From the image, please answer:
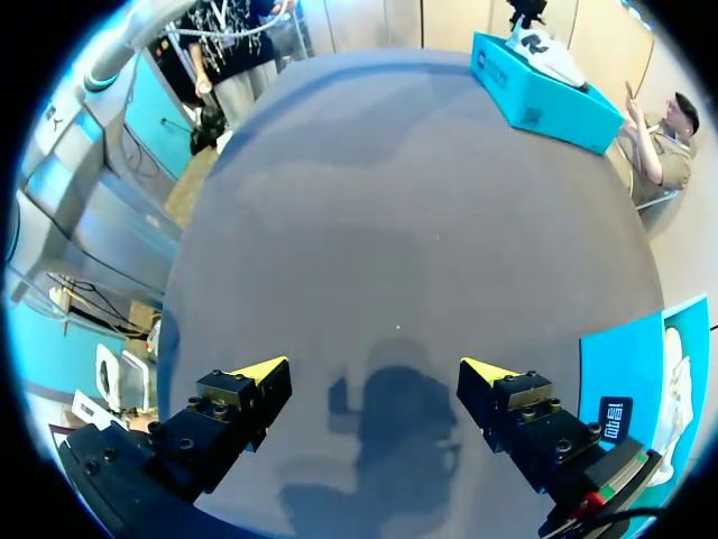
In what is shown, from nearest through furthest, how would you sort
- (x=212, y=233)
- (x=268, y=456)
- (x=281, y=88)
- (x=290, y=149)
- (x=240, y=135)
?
(x=268, y=456) < (x=212, y=233) < (x=290, y=149) < (x=240, y=135) < (x=281, y=88)

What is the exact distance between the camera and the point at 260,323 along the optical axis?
0.265 metres

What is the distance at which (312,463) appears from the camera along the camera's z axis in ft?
0.662

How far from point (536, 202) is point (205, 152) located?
2.703 metres

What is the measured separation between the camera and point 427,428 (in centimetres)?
20.8

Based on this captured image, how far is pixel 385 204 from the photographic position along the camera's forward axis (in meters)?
0.304

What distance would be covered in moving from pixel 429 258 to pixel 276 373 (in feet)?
0.720

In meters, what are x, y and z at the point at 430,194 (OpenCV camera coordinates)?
(0.076, -0.111, 0.304)

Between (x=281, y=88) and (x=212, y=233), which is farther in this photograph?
(x=281, y=88)

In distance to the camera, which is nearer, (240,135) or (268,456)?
(268,456)

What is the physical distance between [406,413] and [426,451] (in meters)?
0.053

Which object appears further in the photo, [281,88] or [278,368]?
[281,88]

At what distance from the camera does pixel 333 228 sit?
0.300 metres

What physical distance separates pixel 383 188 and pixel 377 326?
0.188 m

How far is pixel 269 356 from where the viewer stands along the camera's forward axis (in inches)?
9.85

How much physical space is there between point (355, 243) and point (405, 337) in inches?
5.05

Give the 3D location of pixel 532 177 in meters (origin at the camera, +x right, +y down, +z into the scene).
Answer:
(0.260, -0.162, 0.303)

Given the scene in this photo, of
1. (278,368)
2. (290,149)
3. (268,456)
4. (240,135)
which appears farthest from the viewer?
(240,135)

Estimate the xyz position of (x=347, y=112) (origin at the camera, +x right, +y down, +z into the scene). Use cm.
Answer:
(-5.7, -33.4, 39.8)

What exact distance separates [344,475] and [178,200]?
237.7 cm

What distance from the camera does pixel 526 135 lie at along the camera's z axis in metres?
0.342

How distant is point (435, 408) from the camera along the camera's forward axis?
215 mm

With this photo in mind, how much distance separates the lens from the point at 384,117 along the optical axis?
1.248 ft
